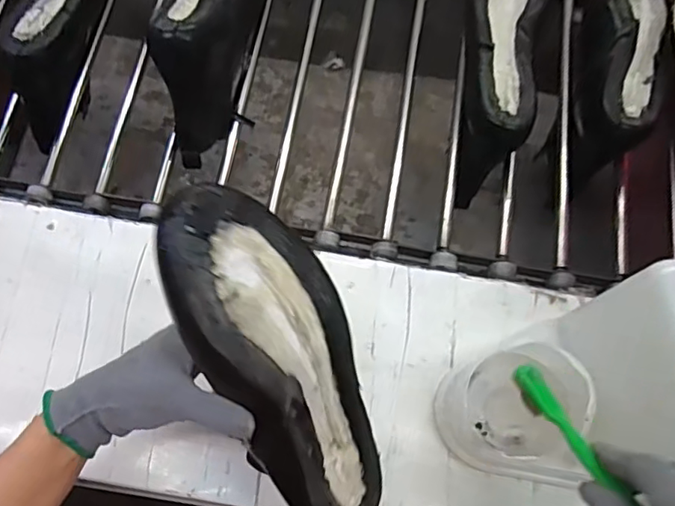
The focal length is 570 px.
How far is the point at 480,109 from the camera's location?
2.022ft

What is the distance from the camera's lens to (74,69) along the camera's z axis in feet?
1.97

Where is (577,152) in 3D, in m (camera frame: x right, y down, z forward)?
(0.244, -0.098, 0.665)

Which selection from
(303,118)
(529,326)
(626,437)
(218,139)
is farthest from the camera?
(303,118)

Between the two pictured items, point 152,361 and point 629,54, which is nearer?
point 152,361

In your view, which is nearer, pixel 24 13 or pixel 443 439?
pixel 443 439

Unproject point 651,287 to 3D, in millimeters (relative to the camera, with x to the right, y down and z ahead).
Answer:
(196, 26, 400)

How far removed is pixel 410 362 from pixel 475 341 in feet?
0.20

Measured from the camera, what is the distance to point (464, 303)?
1.758ft

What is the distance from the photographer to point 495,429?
0.46 meters

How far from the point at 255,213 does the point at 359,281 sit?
24.0cm

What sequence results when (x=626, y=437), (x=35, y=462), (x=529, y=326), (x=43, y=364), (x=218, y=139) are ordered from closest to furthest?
(x=35, y=462), (x=626, y=437), (x=43, y=364), (x=529, y=326), (x=218, y=139)

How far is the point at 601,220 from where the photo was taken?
68.8 cm

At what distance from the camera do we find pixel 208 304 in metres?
0.28

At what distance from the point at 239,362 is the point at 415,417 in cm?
23.8

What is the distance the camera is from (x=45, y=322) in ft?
1.52

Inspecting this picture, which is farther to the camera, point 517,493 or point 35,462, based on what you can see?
point 517,493

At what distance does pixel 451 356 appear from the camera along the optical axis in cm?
51.3

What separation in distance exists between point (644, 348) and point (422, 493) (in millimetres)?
193

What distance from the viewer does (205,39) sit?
556 millimetres

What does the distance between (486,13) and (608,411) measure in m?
0.42

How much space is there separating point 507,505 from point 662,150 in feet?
1.43

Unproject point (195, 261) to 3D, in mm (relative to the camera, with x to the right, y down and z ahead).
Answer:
(-72, 5, 283)
